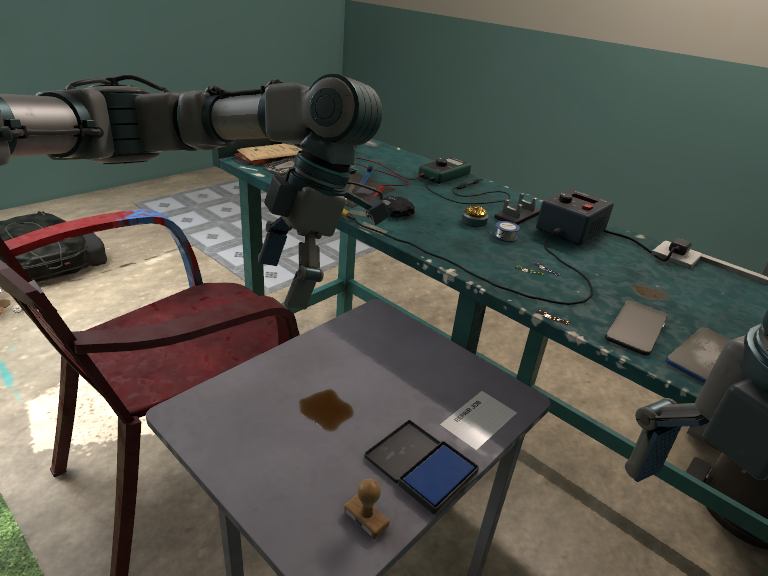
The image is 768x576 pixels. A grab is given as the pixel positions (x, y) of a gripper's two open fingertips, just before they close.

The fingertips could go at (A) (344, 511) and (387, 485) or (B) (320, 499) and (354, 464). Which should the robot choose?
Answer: A

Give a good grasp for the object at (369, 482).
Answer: [[345, 498], [386, 491]]

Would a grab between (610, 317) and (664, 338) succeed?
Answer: Yes

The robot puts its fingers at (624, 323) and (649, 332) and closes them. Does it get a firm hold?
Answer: No

